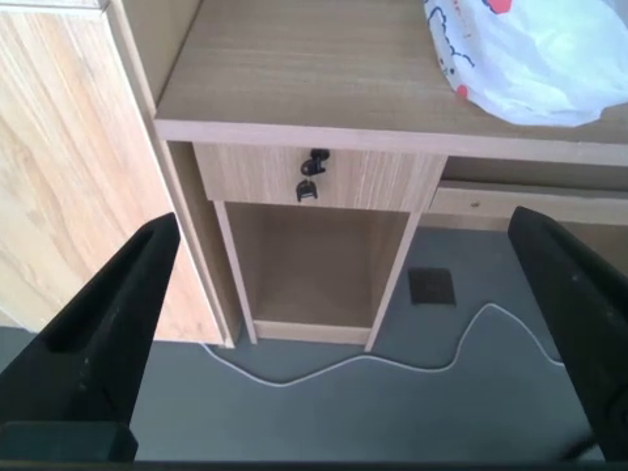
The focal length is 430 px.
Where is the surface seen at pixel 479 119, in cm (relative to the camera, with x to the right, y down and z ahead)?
(16.6, -11.7, 44.4)

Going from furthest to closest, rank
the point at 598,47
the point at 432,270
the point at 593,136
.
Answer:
the point at 432,270 → the point at 593,136 → the point at 598,47

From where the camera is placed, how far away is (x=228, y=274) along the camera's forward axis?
79.4 centimetres

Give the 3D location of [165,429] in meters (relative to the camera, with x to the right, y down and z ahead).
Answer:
(-0.310, 0.403, 0.881)

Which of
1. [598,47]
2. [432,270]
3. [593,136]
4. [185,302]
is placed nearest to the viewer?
[598,47]

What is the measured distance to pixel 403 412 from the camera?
93.4cm

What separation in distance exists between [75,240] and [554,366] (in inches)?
40.65

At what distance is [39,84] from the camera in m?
0.391

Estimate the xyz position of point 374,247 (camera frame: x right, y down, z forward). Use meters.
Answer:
(0.123, 0.026, 0.907)

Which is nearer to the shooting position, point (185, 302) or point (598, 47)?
point (598, 47)

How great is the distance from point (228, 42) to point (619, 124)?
0.430 metres

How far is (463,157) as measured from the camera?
0.492m

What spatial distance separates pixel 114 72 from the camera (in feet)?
1.239

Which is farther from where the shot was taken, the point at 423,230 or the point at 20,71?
the point at 423,230

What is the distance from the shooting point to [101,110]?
1.350 feet

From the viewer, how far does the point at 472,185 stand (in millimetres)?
516

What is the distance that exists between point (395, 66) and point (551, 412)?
85.6 cm

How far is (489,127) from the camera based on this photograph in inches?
17.26

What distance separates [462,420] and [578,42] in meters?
0.803

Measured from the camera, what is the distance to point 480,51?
16.26 inches

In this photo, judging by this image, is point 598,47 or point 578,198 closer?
point 598,47

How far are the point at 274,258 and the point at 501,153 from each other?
636 millimetres

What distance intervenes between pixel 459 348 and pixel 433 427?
0.643 feet
